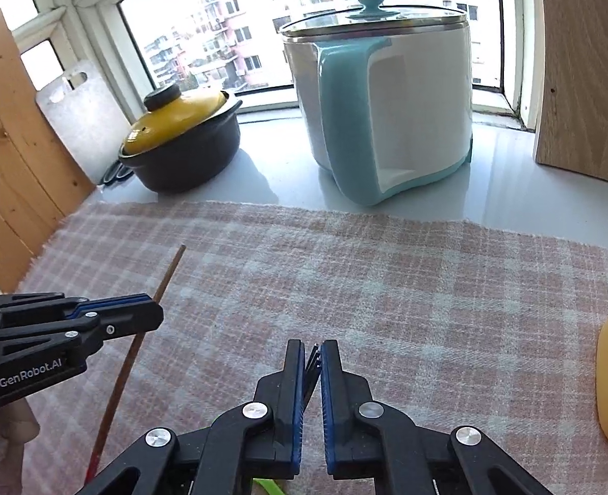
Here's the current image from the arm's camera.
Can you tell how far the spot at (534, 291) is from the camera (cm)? 17.1
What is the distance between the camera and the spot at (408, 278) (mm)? 207
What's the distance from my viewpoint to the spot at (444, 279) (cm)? 19.9
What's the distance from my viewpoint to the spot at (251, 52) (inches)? 17.6
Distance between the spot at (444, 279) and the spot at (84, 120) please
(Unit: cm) 61.9
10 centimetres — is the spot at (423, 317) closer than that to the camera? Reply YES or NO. NO.
